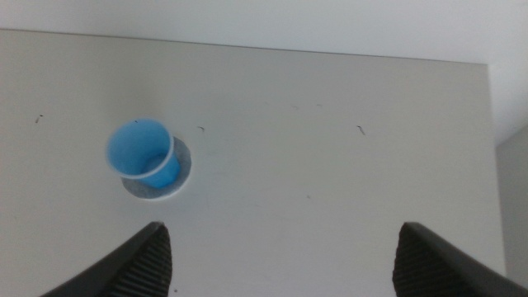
Q1. With respect to the gripper, is the cup near (x=142, y=153) located on the left or on the right?
(a) left
(b) right
A1. (a)

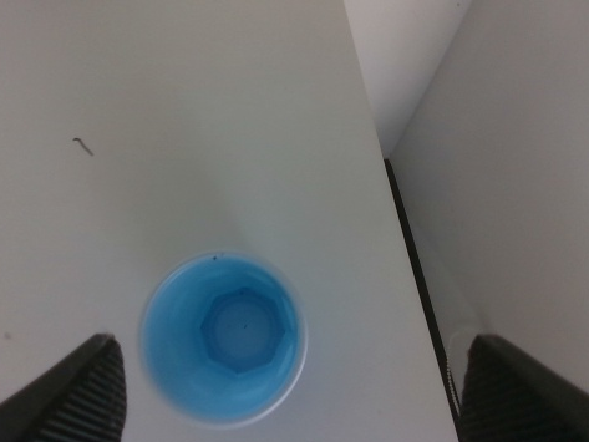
Q2. With respect to the gripper, is the cup near (x=224, y=339) located on the left or on the right?
(a) left
(b) right
A2. (a)

